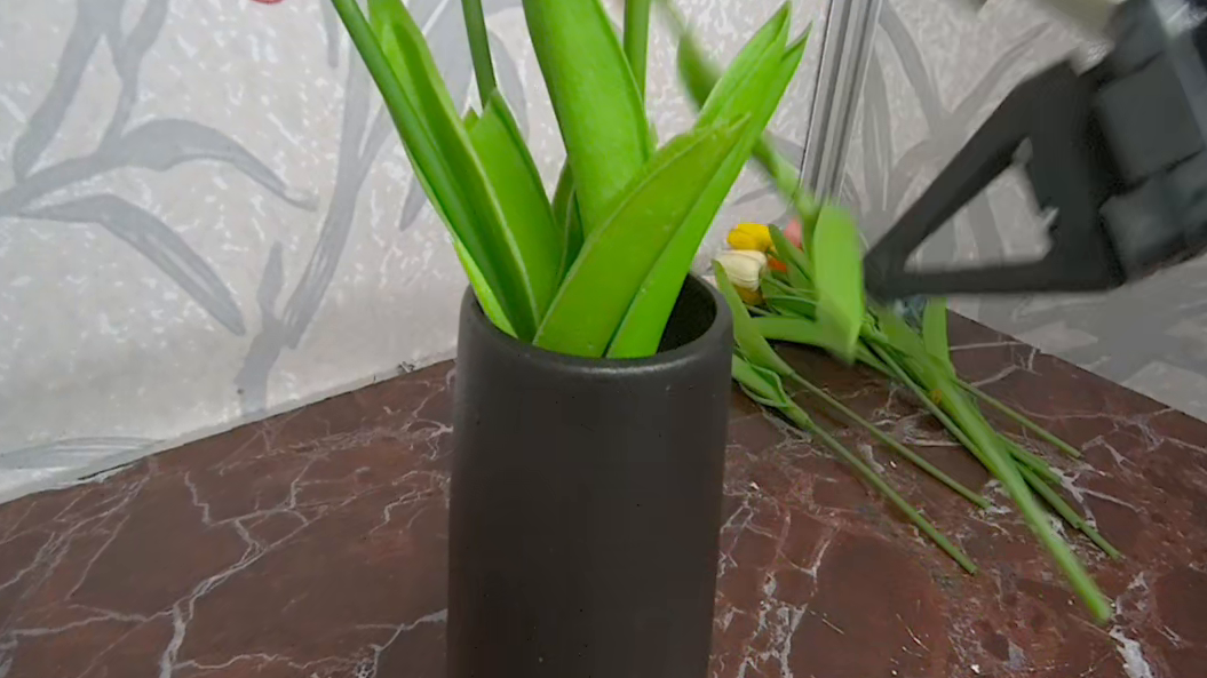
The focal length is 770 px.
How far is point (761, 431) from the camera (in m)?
0.544
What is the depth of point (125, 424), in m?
0.517
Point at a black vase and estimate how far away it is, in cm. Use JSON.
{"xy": [589, 441], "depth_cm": 18.6}
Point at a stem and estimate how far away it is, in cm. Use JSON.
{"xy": [483, 70], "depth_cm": 19.4}
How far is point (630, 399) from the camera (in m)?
0.182
